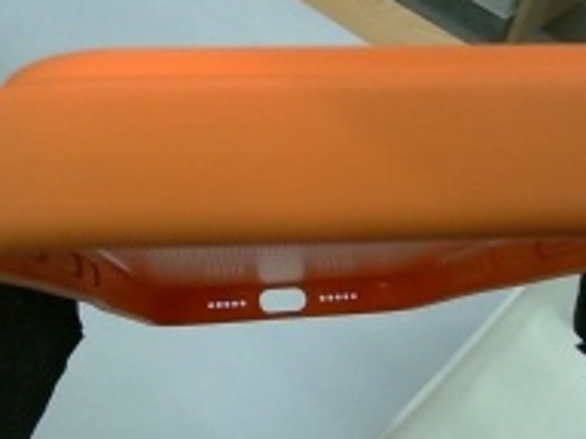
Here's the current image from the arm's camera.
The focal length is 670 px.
- need distance the point at (404,25) to the point at (196,352)
In centimetres, please. Reply in plain English.
- ~36.5cm
- Is the distance from the camera to the point at (196,352) greater than the distance to the point at (7,388)?
- Yes
- How long would a straight line from the point at (77,370) to the point at (7,388) be? In centimetres, please. Reply in plain English.
- Around 25.5cm, point to point.
- Please give distance of the point at (270,434) from the point at (361,397). In centimetres, please. Reply in plain English.
- Approximately 4.8cm.
- Range to the point at (270,434)? In centimetres, please. Reply in plain English.
- Somewhere near 30.9cm.
- Is the point at (361,397) nearer to the point the photo was taken from than the point at (404,25)?
- Yes
- Of the point at (331,25) and the point at (77,370), is the latter farther from the camera?
- No
